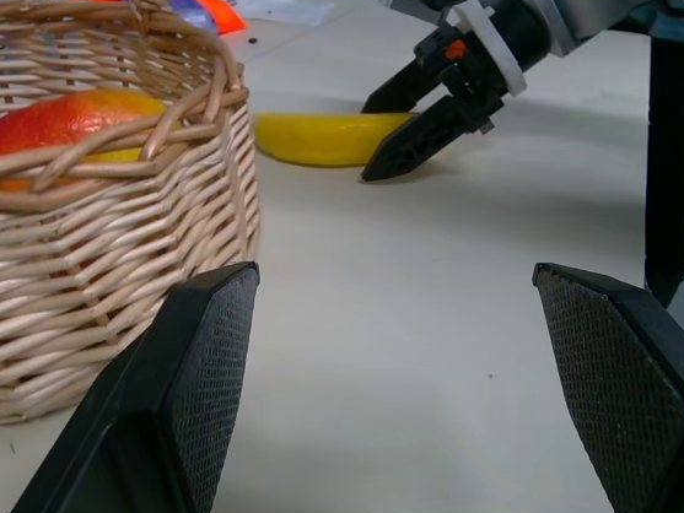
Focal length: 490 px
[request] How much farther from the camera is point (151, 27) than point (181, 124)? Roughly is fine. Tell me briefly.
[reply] The depth gap between point (181, 124) and the farther point (151, 27) is 9 centimetres.
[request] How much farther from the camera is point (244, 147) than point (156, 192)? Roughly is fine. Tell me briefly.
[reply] The depth gap between point (156, 192) and the farther point (244, 147) is 5 centimetres.
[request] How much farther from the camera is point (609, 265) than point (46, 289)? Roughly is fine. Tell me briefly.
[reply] The depth gap between point (46, 289) and the farther point (609, 265) is 10 centimetres.
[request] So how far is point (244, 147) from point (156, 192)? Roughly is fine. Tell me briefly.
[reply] A straight line from point (244, 147) to point (156, 192) would be 6 centimetres long.
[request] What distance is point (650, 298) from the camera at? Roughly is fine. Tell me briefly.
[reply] The estimated depth of point (650, 298) from the camera is 8 centimetres.
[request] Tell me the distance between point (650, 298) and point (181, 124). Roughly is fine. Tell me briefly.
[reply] From point (650, 298) to point (181, 124) it is 15 centimetres.
